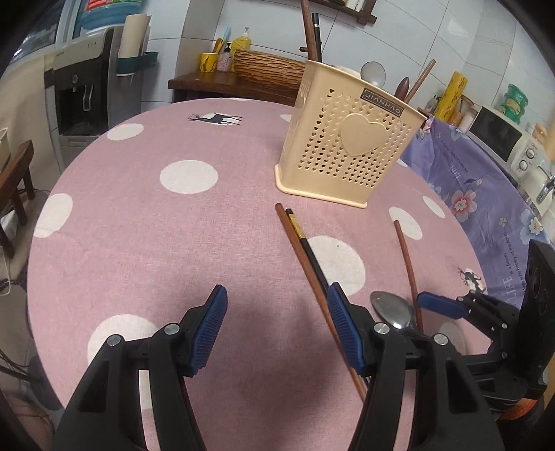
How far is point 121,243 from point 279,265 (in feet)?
0.479

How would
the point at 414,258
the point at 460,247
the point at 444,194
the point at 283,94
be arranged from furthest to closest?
the point at 444,194 > the point at 283,94 > the point at 460,247 > the point at 414,258

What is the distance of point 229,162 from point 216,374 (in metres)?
0.246

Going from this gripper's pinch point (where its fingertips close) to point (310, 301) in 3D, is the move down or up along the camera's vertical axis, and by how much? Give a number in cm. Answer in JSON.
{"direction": "down", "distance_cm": 2.3}

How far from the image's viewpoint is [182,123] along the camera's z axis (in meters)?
0.323

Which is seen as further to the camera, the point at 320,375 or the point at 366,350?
the point at 320,375

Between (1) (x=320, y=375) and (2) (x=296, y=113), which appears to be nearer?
(1) (x=320, y=375)

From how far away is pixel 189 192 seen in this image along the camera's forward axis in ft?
0.706

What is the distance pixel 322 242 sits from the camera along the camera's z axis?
0.218 m

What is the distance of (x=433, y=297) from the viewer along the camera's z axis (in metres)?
0.162

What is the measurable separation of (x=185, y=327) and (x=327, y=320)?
118 millimetres

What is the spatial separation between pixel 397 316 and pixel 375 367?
0.438ft

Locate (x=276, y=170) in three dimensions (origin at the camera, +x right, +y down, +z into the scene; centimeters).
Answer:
(-0.2, -8.4, 27.9)

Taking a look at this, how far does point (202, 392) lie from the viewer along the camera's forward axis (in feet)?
0.335

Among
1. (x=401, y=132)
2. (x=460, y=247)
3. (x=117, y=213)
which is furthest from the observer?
(x=460, y=247)

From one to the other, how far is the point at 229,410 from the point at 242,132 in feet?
1.266

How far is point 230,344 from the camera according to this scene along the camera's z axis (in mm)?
131

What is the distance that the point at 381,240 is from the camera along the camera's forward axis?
0.818 feet

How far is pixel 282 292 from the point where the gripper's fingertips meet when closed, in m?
0.041

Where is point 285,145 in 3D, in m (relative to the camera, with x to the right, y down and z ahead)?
(0.010, -0.107, 0.247)

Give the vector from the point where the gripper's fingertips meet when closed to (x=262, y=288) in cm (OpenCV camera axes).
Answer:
(-1.3, 1.0, 3.6)

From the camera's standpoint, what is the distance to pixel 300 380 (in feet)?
0.406

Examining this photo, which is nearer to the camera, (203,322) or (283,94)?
(203,322)

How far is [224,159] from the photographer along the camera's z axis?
0.892ft

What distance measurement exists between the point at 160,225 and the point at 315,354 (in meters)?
0.173

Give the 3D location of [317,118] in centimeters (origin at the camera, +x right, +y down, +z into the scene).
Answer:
(3.8, -11.1, 18.4)

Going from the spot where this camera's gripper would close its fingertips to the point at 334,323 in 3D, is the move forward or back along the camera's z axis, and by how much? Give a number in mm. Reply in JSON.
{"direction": "back", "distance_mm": 31}
